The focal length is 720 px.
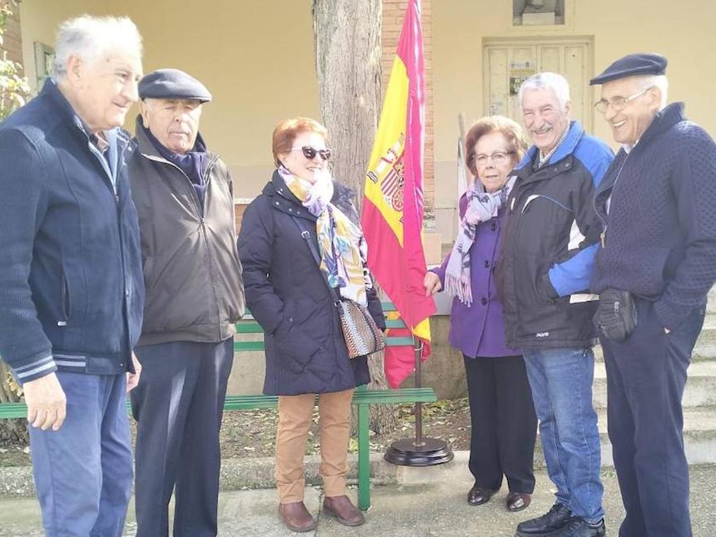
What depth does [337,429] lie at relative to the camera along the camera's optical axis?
3486mm

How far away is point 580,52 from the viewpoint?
8.72 meters

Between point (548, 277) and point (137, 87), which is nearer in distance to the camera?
point (137, 87)

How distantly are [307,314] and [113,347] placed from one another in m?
1.11

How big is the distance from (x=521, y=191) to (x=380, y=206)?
0.91 meters

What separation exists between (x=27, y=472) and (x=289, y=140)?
2430mm

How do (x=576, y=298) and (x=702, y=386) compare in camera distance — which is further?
(x=702, y=386)

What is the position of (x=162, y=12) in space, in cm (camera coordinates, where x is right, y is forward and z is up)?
(-236, 876, 309)

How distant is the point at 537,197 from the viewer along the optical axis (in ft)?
10.2

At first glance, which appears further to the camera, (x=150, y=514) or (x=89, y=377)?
(x=150, y=514)

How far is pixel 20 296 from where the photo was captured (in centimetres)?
203

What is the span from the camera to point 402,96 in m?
3.90

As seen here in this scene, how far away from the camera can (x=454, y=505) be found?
3707 millimetres

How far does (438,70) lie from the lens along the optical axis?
854cm

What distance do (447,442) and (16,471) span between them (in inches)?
96.4

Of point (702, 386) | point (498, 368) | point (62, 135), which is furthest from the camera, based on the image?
point (702, 386)

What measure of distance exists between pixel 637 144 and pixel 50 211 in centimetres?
207

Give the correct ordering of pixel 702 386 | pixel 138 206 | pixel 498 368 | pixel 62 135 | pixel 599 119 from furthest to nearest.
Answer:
pixel 599 119
pixel 702 386
pixel 498 368
pixel 138 206
pixel 62 135

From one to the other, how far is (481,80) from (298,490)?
6310 millimetres

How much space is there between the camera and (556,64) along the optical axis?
28.7 feet

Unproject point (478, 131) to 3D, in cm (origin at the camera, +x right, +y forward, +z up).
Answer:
(59, 352, 67)

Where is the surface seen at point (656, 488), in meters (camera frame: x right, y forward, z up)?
(1.14, 2.74, -0.84)

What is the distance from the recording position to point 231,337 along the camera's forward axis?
3089 millimetres
